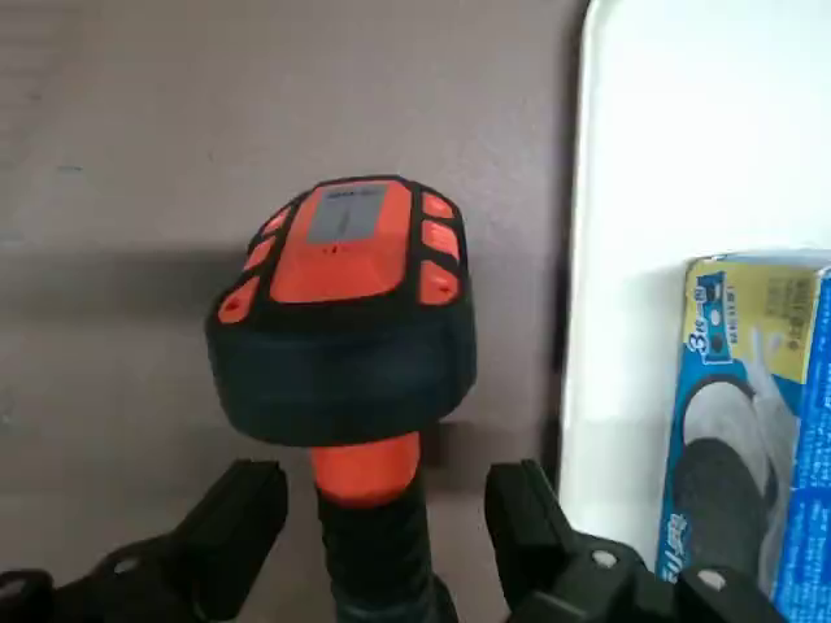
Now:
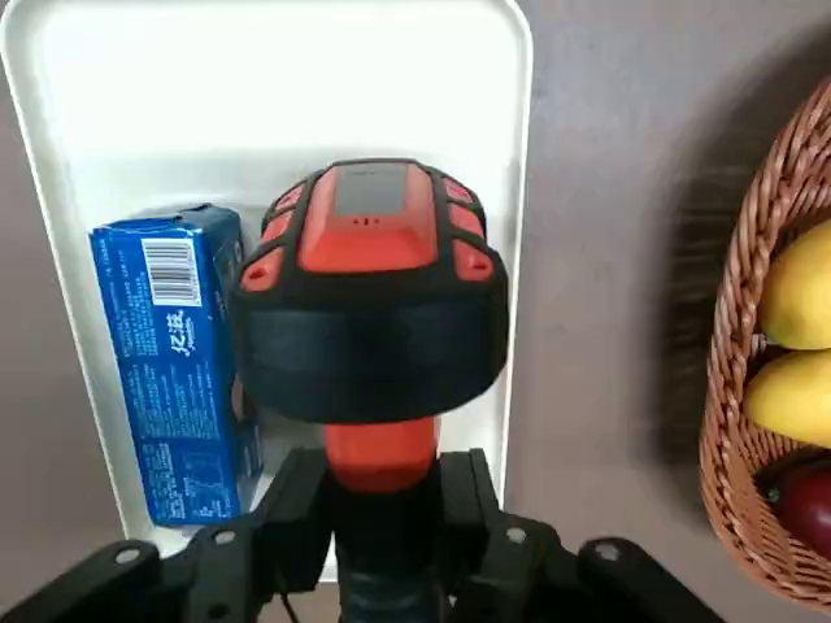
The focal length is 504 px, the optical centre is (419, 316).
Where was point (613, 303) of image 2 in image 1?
out of view
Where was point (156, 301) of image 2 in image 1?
out of view
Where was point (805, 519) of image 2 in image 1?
out of view
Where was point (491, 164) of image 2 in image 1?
out of view
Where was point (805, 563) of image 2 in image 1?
out of view
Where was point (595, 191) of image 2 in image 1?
out of view
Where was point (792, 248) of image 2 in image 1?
out of view
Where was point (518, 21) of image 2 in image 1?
out of view
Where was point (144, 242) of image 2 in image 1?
out of view
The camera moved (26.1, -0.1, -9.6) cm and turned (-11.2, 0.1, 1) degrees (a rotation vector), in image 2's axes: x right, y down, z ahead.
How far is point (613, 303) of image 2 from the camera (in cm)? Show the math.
In image 1: out of view, so can't triangulate
Depth by eye: about 30.2 cm
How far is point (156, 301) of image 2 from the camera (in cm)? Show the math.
In image 1: out of view, so can't triangulate
Depth by eye: about 24.2 cm
